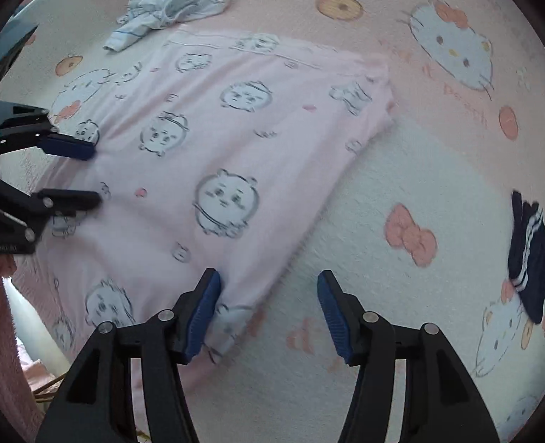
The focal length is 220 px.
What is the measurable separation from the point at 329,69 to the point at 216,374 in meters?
0.272

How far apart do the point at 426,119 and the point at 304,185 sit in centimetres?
20.3

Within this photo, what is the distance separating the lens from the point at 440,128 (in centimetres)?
19.7

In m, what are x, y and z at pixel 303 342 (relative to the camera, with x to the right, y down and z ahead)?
(0.020, 0.077, 0.124)

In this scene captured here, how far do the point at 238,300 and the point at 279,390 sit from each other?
7.2cm

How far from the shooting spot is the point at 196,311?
3.12 inches

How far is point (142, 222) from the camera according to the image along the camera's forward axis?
5.22 inches

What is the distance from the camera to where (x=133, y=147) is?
5.79 inches

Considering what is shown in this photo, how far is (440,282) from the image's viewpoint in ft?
0.462

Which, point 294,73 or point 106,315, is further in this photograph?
point 294,73

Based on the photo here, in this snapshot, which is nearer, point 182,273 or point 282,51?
point 182,273

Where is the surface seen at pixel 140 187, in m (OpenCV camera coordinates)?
(-0.096, -0.025, 0.138)

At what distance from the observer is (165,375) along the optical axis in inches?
1.82

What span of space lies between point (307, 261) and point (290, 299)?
2.6cm

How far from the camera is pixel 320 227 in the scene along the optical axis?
0.463 ft

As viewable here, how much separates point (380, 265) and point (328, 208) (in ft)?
0.188

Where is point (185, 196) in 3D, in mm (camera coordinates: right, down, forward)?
(-58, -17, 137)

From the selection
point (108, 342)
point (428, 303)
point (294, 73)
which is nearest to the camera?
point (108, 342)

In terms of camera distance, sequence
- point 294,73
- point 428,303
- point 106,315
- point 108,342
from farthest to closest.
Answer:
point 294,73 → point 428,303 → point 106,315 → point 108,342

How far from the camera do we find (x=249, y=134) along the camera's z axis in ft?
0.484

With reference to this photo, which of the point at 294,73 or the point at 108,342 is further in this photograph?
the point at 294,73

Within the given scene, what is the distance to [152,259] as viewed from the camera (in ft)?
0.411

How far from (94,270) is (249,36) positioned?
0.944 feet
